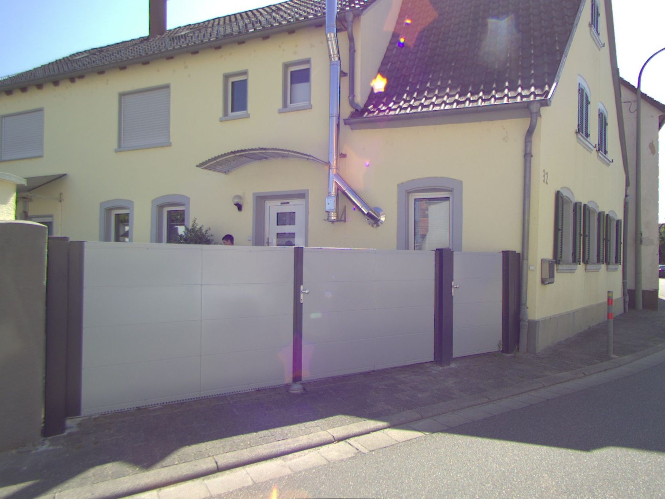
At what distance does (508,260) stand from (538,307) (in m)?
1.08

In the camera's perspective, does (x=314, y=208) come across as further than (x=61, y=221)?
No

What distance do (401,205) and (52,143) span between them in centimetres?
951

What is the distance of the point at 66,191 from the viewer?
35.4 ft

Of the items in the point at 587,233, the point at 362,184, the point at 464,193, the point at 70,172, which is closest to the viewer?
the point at 464,193

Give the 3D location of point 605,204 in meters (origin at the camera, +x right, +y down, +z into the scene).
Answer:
(7.27, -1.15, 10.75)

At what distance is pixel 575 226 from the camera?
841 cm

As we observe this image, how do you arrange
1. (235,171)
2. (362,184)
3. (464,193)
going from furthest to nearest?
(235,171) → (362,184) → (464,193)

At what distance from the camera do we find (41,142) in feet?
36.5

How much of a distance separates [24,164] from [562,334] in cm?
1386

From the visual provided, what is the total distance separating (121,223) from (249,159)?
524cm

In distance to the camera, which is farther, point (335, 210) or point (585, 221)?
point (585, 221)

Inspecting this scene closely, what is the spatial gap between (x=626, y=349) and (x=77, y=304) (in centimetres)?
782

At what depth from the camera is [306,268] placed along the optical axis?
15.8ft

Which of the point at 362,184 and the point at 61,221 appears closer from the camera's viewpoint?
the point at 362,184

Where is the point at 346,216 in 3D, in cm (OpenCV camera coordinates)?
(26, -62, 787)

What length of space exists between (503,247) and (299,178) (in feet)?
13.2

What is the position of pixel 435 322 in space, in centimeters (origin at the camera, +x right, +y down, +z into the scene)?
(147, 99, 577)

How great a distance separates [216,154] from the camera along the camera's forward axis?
803 cm

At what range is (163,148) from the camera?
959 cm

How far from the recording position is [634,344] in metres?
6.99

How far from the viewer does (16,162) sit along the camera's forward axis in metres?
11.5

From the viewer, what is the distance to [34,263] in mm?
3325
